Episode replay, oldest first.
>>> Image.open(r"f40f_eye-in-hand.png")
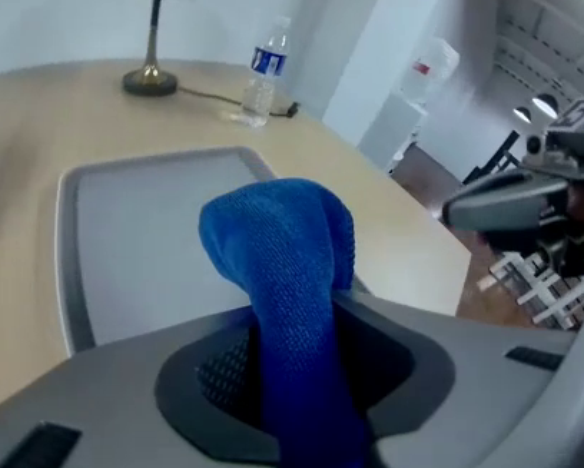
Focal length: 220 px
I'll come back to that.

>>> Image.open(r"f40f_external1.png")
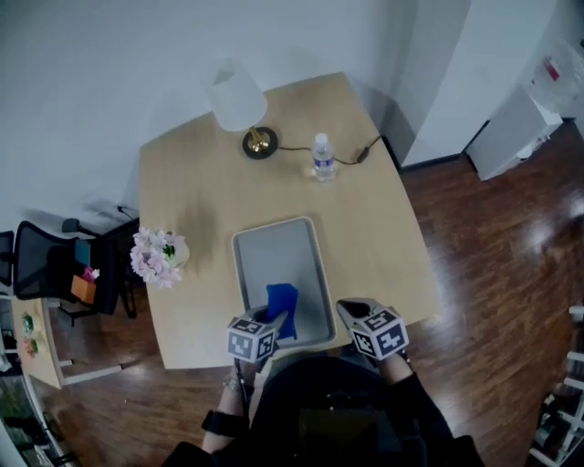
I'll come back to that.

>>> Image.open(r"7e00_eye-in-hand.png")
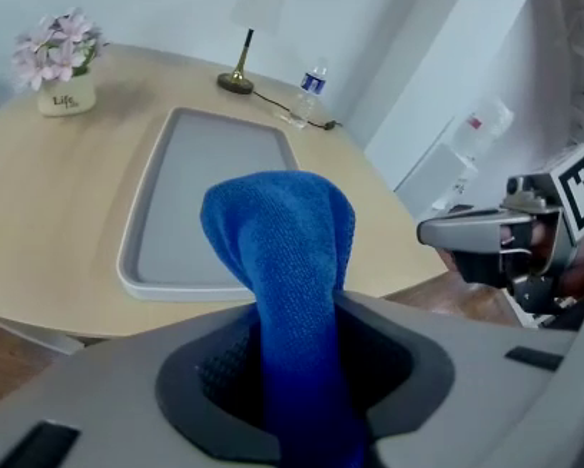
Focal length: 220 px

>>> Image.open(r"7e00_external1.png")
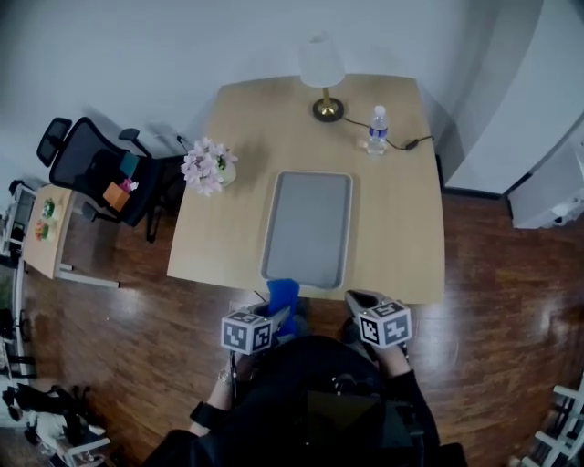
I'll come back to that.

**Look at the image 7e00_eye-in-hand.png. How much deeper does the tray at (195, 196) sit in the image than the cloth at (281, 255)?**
7.7 inches.

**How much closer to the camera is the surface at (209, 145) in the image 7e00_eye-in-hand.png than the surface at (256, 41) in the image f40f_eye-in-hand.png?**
10.6 inches.

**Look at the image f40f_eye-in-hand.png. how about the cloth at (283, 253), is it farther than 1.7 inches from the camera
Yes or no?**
Yes.

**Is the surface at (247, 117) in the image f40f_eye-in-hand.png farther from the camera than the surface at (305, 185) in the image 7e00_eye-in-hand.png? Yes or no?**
Yes.

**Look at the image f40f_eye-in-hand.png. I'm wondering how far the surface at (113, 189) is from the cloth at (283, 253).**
9.4 inches.

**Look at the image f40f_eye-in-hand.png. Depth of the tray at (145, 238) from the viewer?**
7.7 inches.

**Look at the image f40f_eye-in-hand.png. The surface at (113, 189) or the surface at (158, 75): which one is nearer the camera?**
The surface at (113, 189).

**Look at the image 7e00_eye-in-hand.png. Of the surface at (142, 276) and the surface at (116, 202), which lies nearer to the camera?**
The surface at (142, 276).

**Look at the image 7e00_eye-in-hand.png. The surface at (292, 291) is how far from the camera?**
3.6 inches.

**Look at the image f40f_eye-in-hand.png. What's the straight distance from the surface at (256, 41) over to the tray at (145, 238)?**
35.0 inches.

